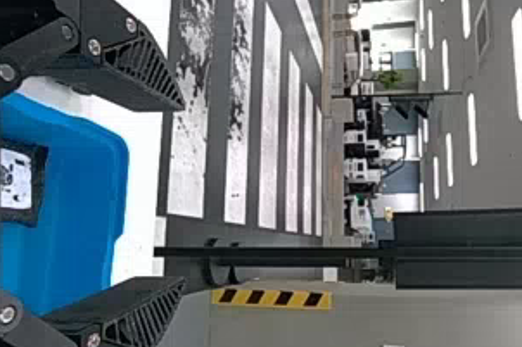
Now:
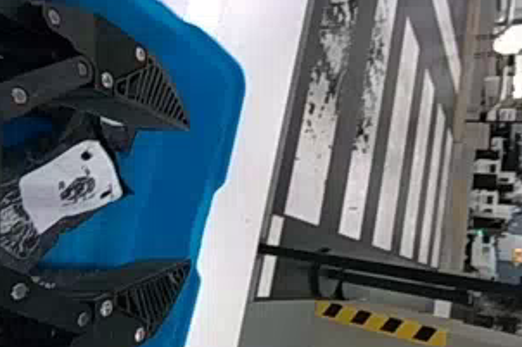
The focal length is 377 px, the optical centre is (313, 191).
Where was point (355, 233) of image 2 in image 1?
[240, 219]
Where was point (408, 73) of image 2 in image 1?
[273, 57]
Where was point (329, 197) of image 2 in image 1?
[210, 189]
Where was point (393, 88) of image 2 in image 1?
[260, 74]
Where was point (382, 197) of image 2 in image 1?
[262, 180]
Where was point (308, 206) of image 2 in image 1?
[190, 201]
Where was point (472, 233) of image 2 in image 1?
[349, 199]
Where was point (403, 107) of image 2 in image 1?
[272, 91]
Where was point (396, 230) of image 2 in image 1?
[279, 208]
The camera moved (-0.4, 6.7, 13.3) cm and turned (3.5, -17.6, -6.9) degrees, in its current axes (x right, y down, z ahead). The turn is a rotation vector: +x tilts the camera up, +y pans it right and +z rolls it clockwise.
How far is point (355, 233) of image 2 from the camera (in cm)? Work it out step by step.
Match in image 1: (240, 219)
Lens distortion: small
Without the rotation = (240, 219) rotated by (-3.5, 17.6, 6.9) degrees = (352, 240)
Shift in y = 240 - 233 = 7 px, too small to triangulate
Depth by eye ≈ 284.7 cm
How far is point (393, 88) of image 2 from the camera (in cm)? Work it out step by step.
Match in image 1: (260, 74)
Lens distortion: small
Without the rotation = (260, 74) rotated by (-3.5, 17.6, 6.9) degrees = (389, 99)
Shift in y = 99 - 88 = 11 px
Pixels from centre = 99 - 191 = -92 px
Depth = (focal length * move down - pixels from centre * move ahead) / shift = (377 * 6.7 - (-92) * 13.3) / 11 = (2525.9 - (-1223.6)) / 11 = 3749.5 / 11 = 340.9 cm
